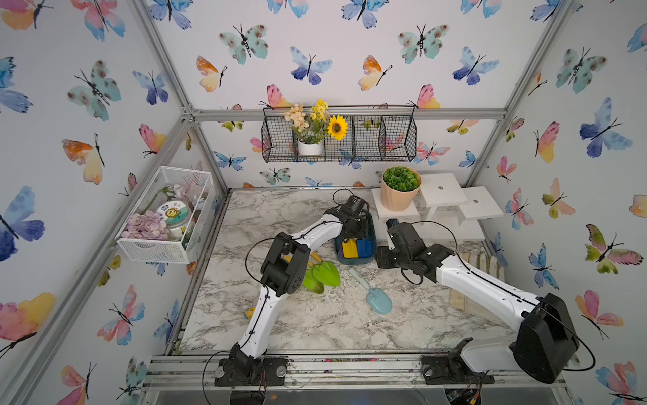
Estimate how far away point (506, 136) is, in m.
0.99
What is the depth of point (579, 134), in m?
0.68
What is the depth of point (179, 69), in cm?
85.1
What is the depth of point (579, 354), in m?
0.70
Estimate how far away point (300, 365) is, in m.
0.77
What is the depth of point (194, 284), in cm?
98.2
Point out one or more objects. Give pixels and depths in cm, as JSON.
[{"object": "terracotta pot green plant", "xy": [400, 185], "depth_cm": 85.2}, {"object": "round tin green lid", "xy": [177, 215], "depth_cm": 66.4}, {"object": "white pot with flowers", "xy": [314, 123], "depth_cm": 87.4}, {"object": "pink artificial hydrangea flowers", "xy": [149, 224], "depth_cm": 60.9}]
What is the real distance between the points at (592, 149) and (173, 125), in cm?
126.4
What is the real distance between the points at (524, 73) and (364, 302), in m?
0.94
